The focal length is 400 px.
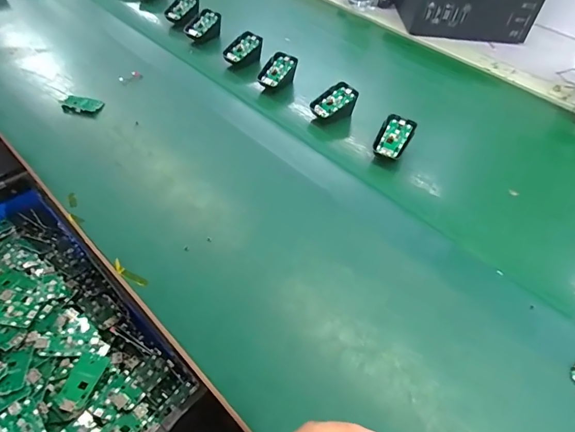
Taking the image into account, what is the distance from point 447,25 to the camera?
78.9cm

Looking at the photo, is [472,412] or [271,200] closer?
[472,412]

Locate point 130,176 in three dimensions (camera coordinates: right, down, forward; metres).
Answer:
(-0.198, -0.049, 0.507)

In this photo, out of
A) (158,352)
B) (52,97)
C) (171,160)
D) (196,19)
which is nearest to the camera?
(158,352)

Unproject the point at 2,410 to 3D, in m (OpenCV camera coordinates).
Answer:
(-0.280, 0.190, 0.394)

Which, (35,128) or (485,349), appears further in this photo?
(35,128)

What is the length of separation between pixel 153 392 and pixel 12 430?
0.431 feet

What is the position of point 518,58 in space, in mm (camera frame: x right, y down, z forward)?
(446, -305, 776)

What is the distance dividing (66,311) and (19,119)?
0.303 m

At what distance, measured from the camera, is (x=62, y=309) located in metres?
0.490

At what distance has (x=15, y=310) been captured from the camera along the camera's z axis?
0.474 m

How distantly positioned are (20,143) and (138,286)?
30.6cm

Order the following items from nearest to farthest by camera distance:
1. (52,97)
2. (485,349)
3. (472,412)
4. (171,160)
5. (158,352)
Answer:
(472,412) → (485,349) → (158,352) → (171,160) → (52,97)

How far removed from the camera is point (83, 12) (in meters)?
0.899

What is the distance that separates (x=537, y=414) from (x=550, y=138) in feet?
1.730

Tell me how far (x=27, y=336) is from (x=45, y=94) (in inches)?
14.04

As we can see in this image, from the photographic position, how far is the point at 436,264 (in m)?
0.451

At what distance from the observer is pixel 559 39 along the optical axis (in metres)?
0.852

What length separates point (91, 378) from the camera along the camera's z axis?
1.429 feet

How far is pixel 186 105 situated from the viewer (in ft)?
2.022

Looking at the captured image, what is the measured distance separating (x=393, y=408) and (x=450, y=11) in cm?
73.6

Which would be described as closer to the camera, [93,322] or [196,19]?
[93,322]

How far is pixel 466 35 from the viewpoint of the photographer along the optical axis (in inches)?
31.67
